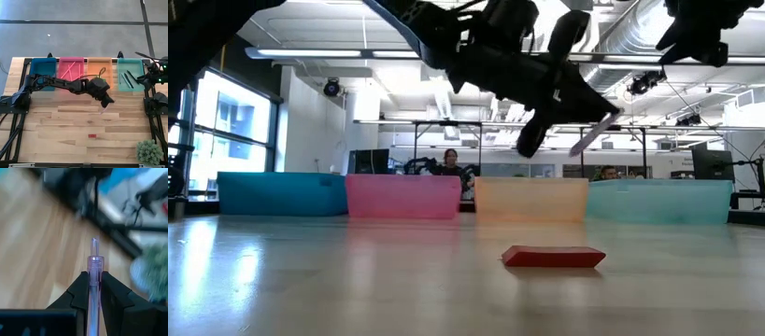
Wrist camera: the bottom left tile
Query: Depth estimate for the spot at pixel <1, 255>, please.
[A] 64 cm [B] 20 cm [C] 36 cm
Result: [B]
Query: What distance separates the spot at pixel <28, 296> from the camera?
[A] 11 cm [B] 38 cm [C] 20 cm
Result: [C]
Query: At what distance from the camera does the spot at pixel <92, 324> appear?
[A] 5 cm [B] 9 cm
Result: [B]
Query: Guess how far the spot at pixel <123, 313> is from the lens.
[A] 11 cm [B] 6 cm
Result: [B]
